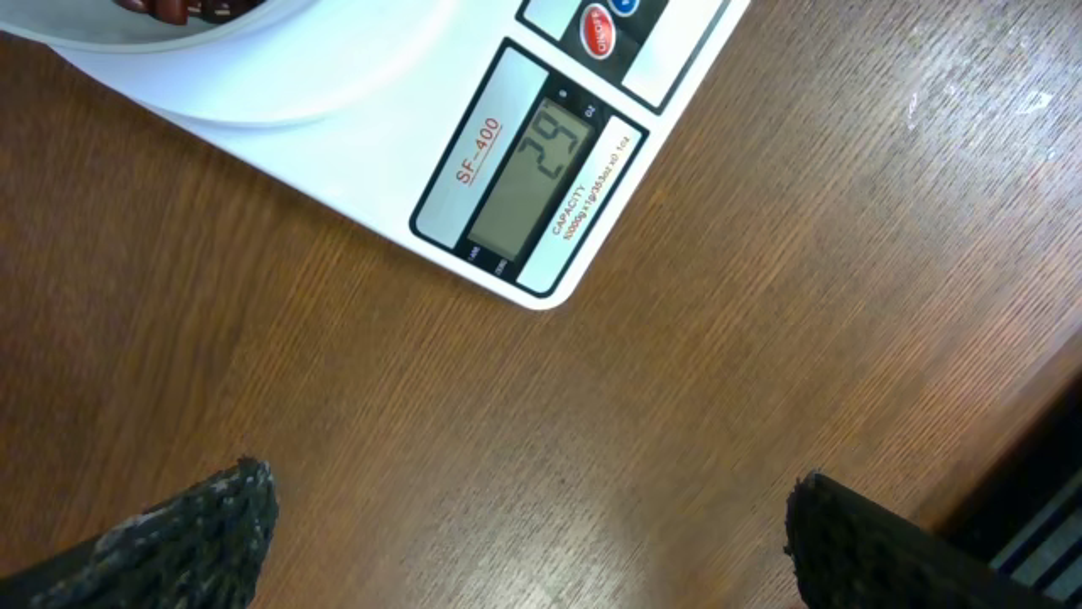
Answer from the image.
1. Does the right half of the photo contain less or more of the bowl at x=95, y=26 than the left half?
less
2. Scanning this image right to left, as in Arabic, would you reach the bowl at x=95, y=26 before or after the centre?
after
